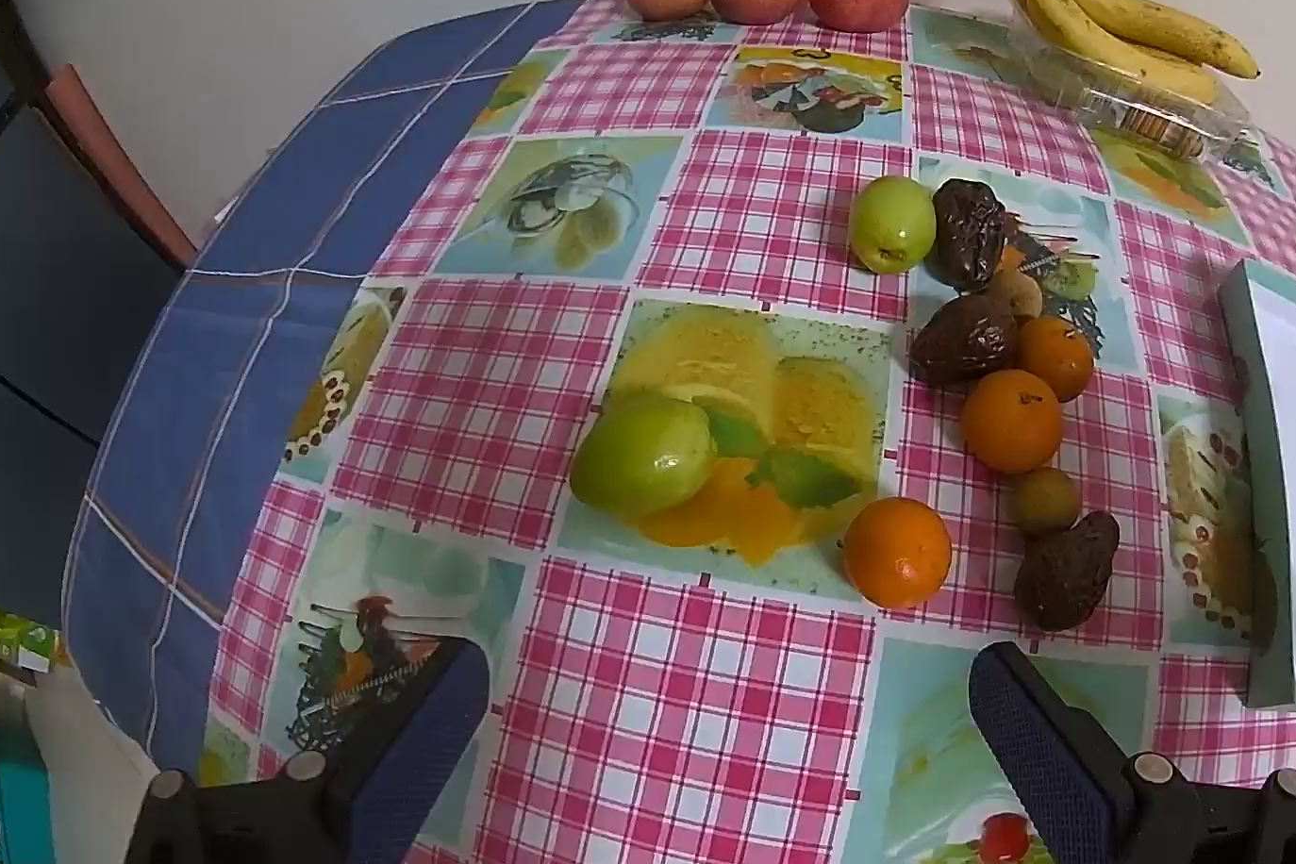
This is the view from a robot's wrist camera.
If the photo is rotated 90 degrees clockwise, which ends up farther left: the orange @ (x=1009, y=418) or the dark wrinkled fruit @ (x=1068, y=567)?
Options: the dark wrinkled fruit | the orange
-> the dark wrinkled fruit
If this image were a map with north pointing up, which of the dark wrinkled fruit @ (x=1068, y=567) or the orange @ (x=1009, y=418) would lie further north?
Options: the orange | the dark wrinkled fruit
-> the orange
If this photo were printed on thin paper and viewed through the back against a light, would the dark wrinkled fruit @ (x=1068, y=567) appear to the right or left of the green fruit @ (x=648, y=452)?
Options: left | right
-> left
Suppose a gust pushed the green fruit @ (x=648, y=452) rightward in the camera's view. Would that bring it nearer to the dark wrinkled fruit @ (x=1068, y=567) side to side?
Options: no | yes
-> yes
